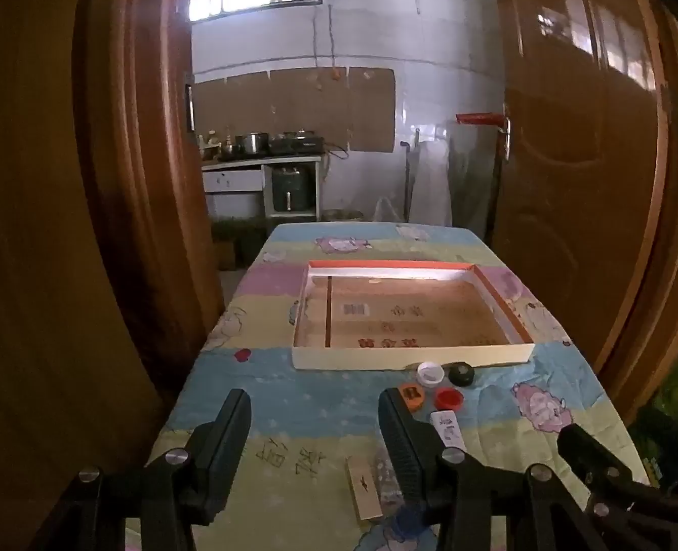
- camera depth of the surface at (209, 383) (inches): 12
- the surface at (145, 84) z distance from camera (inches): 9
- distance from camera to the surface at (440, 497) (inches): 2
